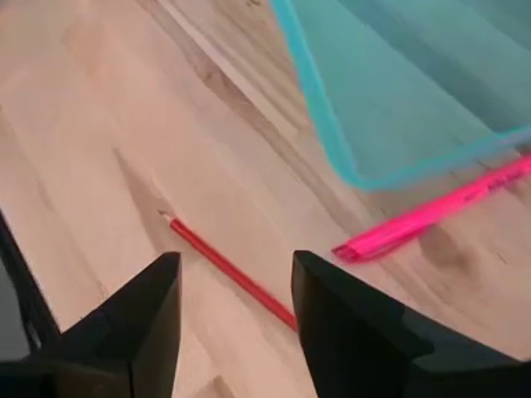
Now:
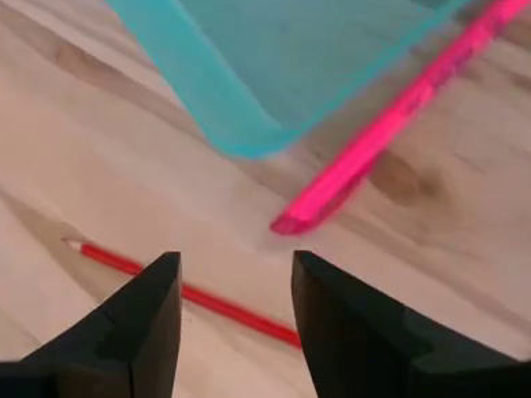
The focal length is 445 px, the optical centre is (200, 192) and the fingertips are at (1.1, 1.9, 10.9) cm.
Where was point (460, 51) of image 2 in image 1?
[513, 170]
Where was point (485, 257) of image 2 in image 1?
[488, 326]
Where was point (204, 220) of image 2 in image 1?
[279, 232]
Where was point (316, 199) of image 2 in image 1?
[373, 241]
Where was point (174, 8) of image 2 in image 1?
[312, 73]
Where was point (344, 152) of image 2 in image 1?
[405, 215]
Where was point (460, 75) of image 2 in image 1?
[509, 189]
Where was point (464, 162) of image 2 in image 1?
[493, 252]
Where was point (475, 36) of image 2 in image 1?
[527, 164]
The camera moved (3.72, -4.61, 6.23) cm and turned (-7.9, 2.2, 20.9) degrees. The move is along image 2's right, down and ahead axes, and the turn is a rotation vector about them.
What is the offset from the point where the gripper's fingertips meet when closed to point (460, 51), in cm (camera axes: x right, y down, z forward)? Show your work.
Same point in image 1: (513, 170)
Lens distortion: small
With the camera's turn undone = (513, 170) rotated by (7.9, -2.2, -20.9) degrees = (459, 1)
Shift in y = 1 - 51 = -50 px
Pixels from centre = 1 - 192 = -191 px
Depth = (focal length × move down - pixels from centre × move ahead) / shift = (445 × (-4.61) - (-191) × 6.23) / (-50) = (-2051.45 - (-1189.93)) / (-50) = -861.52 / (-50) = 17.2 cm
Right of the camera ≈ 10.2 cm
Down from the camera ≈ -5.5 cm
Offset = (right, down, depth) - fingertips = (10.2, -5.5, 17.2) - (1.1, 1.9, 10.9) = (9.1, -7.4, 6.3) cm
Would the fingertips close on that exact spot? no
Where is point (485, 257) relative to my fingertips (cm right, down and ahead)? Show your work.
Same point in image 1: (488, 326)
Lens distortion: small
With the camera's turn undone = (488, 326) rotated by (7.9, -2.2, -20.9) degrees = (477, 157)
Shift in y = 157 - 257 = -100 px
Pixels from centre = 157 - 192 = -35 px
Depth = (focal length × move down - pixels from centre × move ahead) / shift = (445 × (-4.61) - (-35) × 6.23) / (-100) = (-2051.45 - (-218.05)) / (-100) = -1833.4 / (-100) = 18.3 cm
Right of the camera = (x - centre x) × depth / focal length = (485 - 200) × 18.3 / 445 = 11.7 cm
Down from the camera = (y - centre y) × depth / focal length = (257 - 192) × 18.3 / 445 = 2.7 cm
Offset = (right, down, depth) - fingertips = (11.7, 2.7, 18.3) - (1.1, 1.9, 10.9) = (10.6, 0.8, 7.4) cm
Would the fingertips close on that exact spot? no
